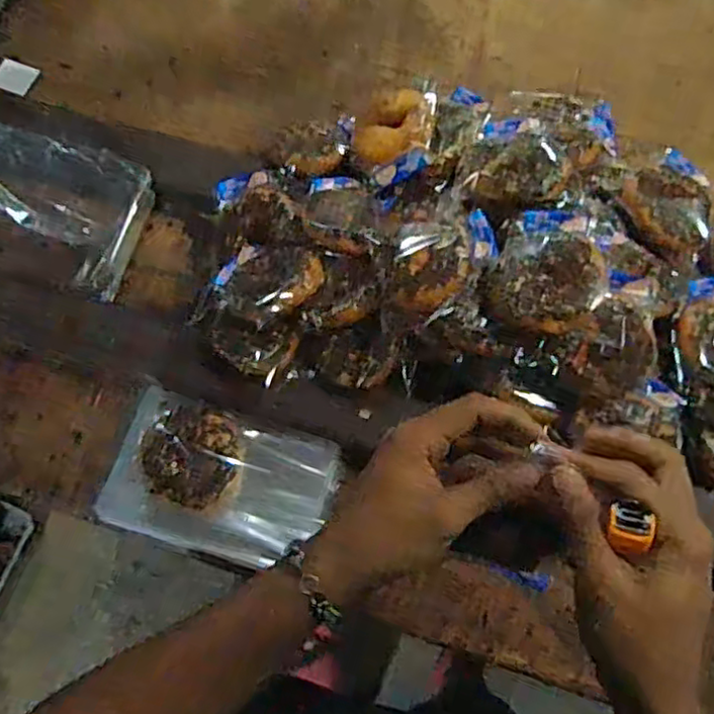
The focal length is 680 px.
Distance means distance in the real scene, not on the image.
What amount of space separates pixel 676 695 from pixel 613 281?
33.7 centimetres

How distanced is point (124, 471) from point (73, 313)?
0.17 m

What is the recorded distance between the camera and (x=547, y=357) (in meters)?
0.56

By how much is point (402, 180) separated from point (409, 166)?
1.4cm

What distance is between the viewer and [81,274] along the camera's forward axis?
0.66m

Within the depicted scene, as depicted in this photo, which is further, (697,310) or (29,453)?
(29,453)

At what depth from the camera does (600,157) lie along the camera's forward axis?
0.65 metres

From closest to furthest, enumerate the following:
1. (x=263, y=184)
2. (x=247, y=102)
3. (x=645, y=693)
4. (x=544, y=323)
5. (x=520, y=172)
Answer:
(x=645, y=693)
(x=544, y=323)
(x=520, y=172)
(x=263, y=184)
(x=247, y=102)

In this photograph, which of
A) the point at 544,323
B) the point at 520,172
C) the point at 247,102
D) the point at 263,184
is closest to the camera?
the point at 544,323

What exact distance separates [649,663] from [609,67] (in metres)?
0.67

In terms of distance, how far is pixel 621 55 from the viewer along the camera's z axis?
30.36 inches

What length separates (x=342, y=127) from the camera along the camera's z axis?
678mm

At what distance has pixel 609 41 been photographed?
2.553ft

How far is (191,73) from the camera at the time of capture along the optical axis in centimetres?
79.8

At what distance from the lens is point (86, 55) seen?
794mm

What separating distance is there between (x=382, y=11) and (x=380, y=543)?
677 mm

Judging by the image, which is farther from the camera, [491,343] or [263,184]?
[263,184]

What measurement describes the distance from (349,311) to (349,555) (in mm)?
266

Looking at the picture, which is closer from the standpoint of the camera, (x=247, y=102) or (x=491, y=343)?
(x=491, y=343)

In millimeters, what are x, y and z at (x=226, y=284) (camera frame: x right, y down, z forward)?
(-118, -65, 614)

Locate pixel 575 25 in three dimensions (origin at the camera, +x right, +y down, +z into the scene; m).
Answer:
(0.251, -0.380, 0.784)

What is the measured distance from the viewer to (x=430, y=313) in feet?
1.80

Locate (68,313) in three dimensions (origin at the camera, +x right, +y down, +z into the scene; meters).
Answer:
(-0.281, -0.043, 0.665)
